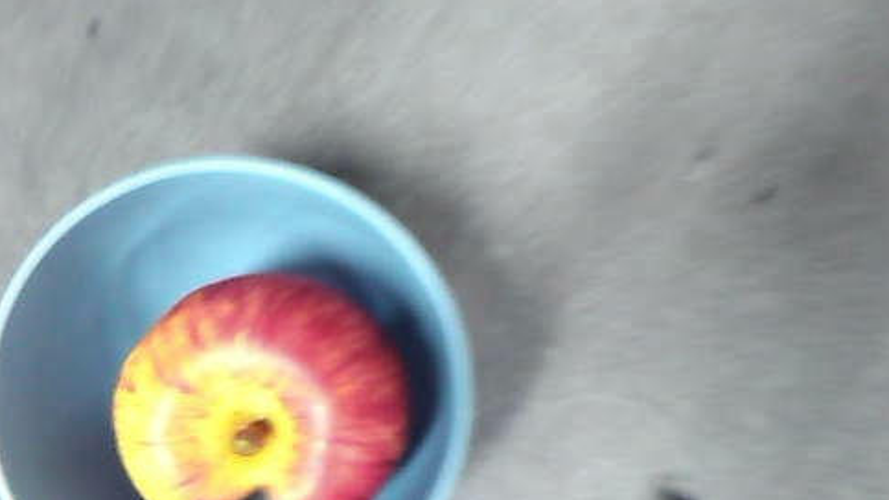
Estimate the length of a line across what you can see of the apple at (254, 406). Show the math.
Physical size ≈ 7.4 cm
Endpoints: (116, 382), (409, 433)
Size in pixels = √((409 − 116)² + (433 − 382)²) = 297 px
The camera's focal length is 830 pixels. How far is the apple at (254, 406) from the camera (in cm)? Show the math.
Distance from the camera = focal length × physical size ÷ size in pixels = 830 × 7.4 ÷ 297 = 20.7 cm
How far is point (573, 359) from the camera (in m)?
0.273
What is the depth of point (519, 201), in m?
0.271
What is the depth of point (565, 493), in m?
0.274
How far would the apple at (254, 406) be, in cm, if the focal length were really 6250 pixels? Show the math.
Distance from the camera = focal length × physical size ÷ size in pixels = 6250 × 7.4 ÷ 297 = 155.7 cm
